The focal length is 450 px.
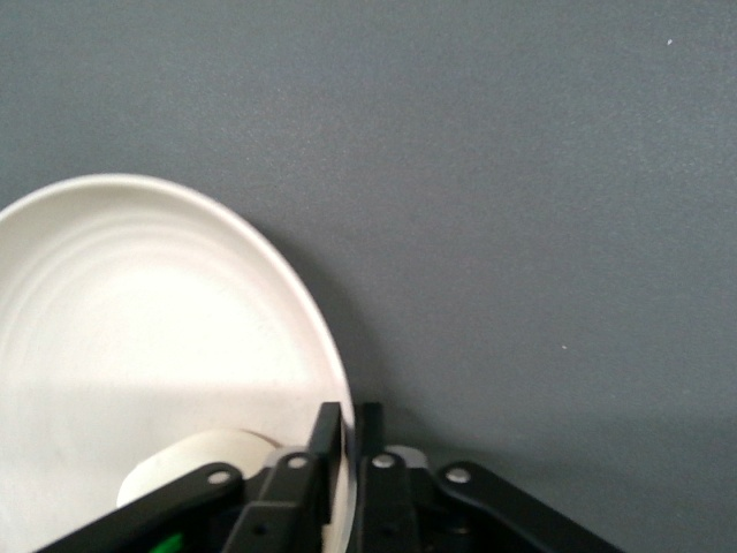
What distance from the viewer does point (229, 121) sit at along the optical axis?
18.4cm

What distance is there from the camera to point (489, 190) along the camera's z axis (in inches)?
6.42

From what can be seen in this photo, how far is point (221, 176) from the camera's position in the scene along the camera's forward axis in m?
0.185

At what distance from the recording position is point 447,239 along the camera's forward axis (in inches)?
6.54

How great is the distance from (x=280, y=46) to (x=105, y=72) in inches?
3.28

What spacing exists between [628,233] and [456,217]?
0.194 feet

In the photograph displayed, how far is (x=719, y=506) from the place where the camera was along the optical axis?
148 millimetres

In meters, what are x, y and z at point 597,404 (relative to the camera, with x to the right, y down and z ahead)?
(0.079, 0.045, 0.156)

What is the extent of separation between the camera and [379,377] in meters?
0.171

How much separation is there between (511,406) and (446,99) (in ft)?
0.380

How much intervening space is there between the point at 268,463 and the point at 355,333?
0.061 metres

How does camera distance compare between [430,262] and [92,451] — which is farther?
[92,451]

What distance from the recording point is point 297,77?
0.585 feet

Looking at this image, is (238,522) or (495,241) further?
(495,241)

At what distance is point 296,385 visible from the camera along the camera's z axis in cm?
17.6

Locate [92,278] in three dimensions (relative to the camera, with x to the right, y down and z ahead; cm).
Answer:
(-12.2, 0.0, 19.3)

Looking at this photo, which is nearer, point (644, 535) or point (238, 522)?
point (238, 522)
